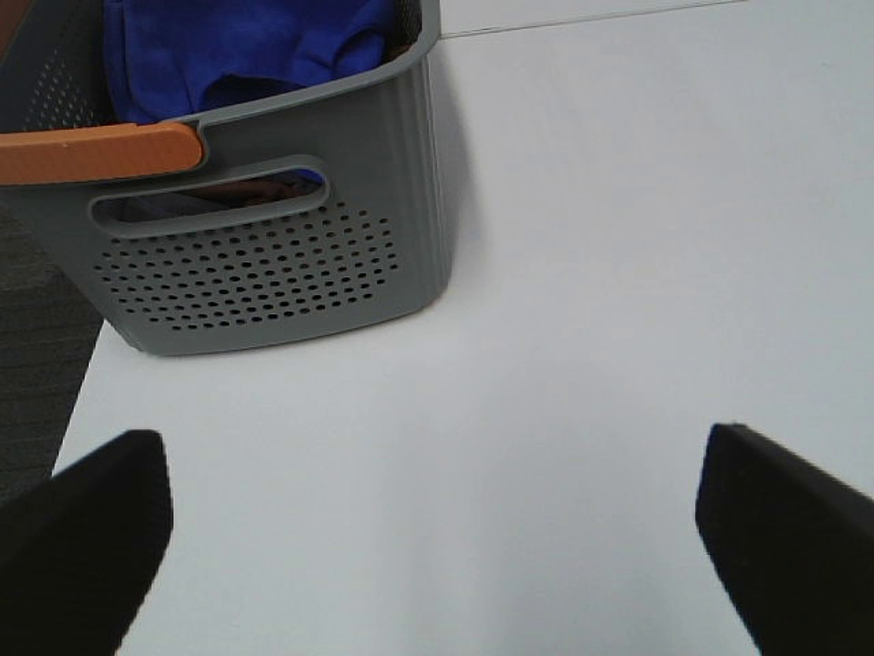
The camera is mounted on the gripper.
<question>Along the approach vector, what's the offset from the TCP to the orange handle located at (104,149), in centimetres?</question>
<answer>about 21 cm</answer>
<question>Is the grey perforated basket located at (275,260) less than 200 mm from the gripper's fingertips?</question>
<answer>no</answer>
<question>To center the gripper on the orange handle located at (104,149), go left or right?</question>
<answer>left</answer>
